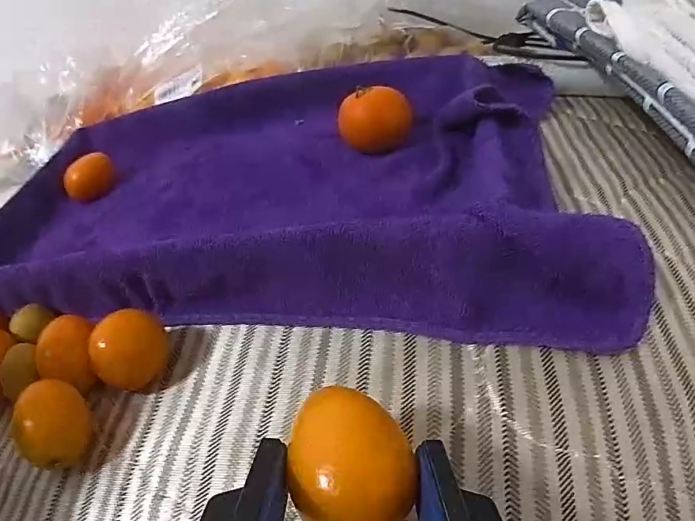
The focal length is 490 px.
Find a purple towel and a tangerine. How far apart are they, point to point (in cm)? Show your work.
Purple towel: at (238, 210), depth ~ 25.0 cm
Tangerine: at (352, 467), depth ~ 10.3 cm
Difference across the image ~ 11.1 cm
Depth difference = 25.0 - 10.3 = 14.7 cm
Straight-line distance = sqrt(difference across the image**2 + depth difference**2) = sqrt(11.1**2 + 14.7**2) = 18.4 cm
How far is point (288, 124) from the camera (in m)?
0.323
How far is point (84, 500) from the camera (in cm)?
14.8
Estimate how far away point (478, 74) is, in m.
0.256
